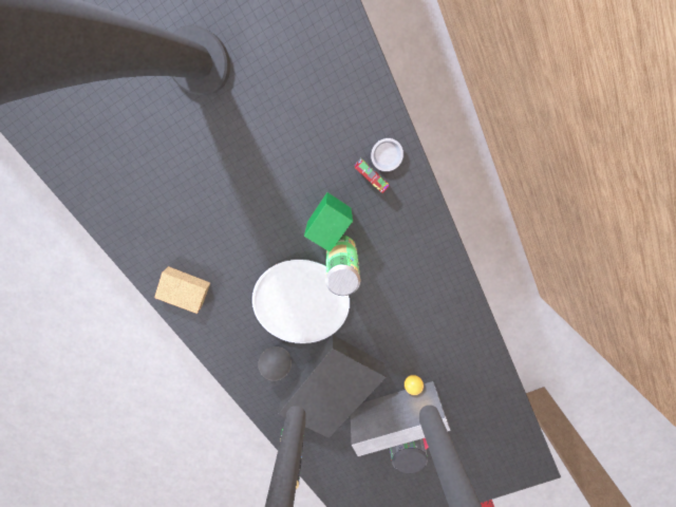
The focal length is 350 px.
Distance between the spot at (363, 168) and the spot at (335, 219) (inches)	3.7
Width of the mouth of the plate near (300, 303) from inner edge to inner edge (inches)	7.1
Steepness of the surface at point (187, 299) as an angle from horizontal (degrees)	0
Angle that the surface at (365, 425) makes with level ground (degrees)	90
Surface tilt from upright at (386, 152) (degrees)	90
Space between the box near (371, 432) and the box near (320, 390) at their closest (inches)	0.5
